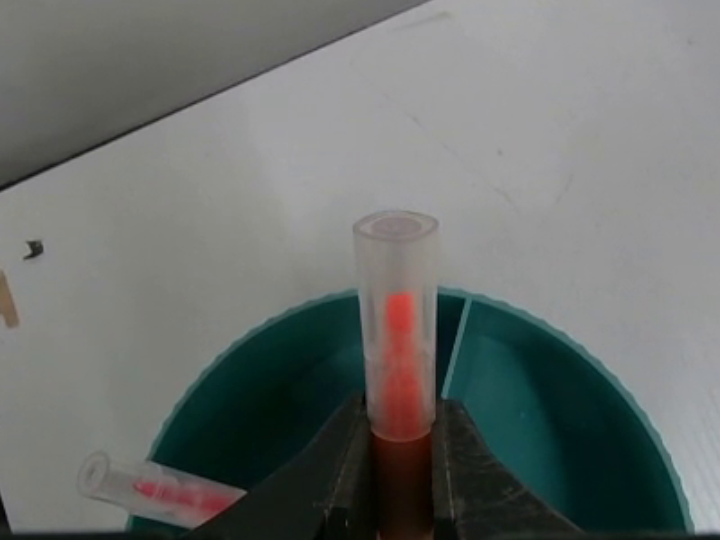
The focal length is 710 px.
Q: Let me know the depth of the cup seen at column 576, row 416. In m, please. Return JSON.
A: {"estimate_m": 0.187}
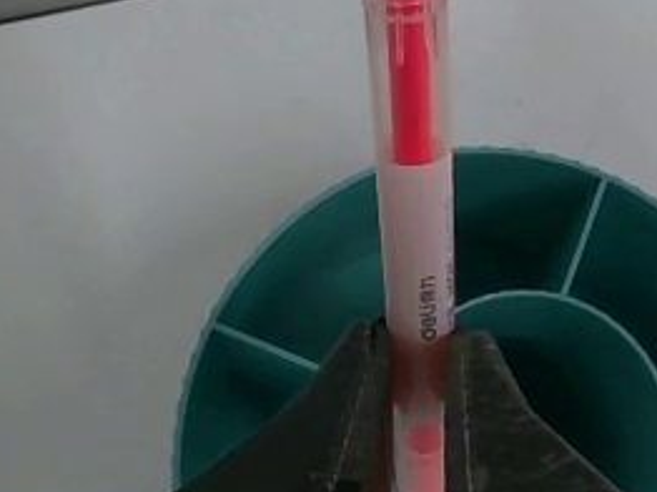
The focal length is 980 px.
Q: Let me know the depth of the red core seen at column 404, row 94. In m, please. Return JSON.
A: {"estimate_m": 0.115}
